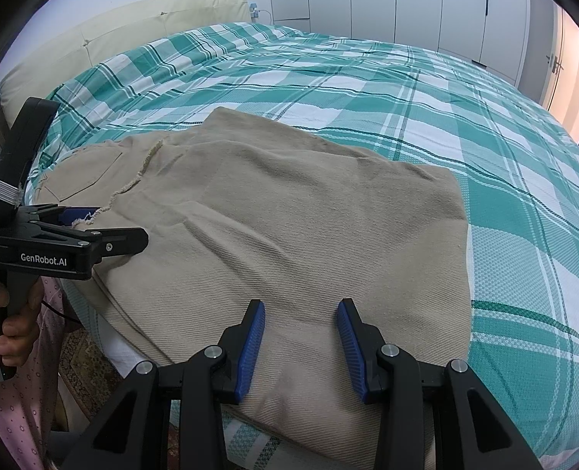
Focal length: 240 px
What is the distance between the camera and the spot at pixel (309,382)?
9.4 cm

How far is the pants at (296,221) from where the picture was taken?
15.1 cm

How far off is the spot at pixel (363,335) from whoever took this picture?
8.6 cm

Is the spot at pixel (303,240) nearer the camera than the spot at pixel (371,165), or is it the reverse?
the spot at pixel (303,240)

